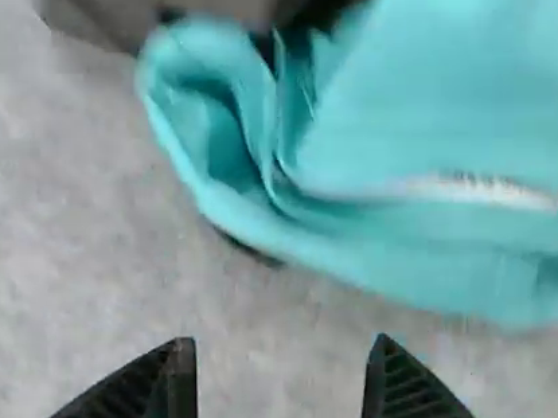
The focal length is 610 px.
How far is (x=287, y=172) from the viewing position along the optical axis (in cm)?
16.4

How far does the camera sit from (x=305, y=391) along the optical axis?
0.768 feet

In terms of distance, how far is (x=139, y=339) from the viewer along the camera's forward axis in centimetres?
23.0

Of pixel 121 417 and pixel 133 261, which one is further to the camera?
pixel 133 261

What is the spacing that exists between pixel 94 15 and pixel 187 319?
0.366 feet

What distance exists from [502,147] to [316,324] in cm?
10.2

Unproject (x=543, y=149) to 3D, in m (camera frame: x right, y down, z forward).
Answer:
(0.062, -0.014, 0.153)

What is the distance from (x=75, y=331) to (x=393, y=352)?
0.483ft

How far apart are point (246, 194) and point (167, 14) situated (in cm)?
5.7

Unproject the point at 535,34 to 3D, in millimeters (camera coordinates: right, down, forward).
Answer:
(54, -37, 139)

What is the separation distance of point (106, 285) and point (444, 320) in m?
0.13

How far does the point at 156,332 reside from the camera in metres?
0.23

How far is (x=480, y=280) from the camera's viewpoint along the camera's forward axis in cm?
15.9

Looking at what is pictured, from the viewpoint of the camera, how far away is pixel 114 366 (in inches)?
9.12

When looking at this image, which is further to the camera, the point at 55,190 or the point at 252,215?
the point at 55,190

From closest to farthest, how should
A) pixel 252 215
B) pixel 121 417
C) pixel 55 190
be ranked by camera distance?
pixel 121 417 < pixel 252 215 < pixel 55 190

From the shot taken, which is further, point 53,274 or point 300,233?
point 53,274

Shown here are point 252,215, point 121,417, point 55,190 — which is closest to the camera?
point 121,417

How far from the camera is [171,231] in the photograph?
22.1cm

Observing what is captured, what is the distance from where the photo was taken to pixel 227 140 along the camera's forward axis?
17.0 centimetres

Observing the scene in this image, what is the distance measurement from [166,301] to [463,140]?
12.4 centimetres

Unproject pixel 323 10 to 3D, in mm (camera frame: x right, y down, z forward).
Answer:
(12, -56, 178)

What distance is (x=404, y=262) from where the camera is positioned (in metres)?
0.16
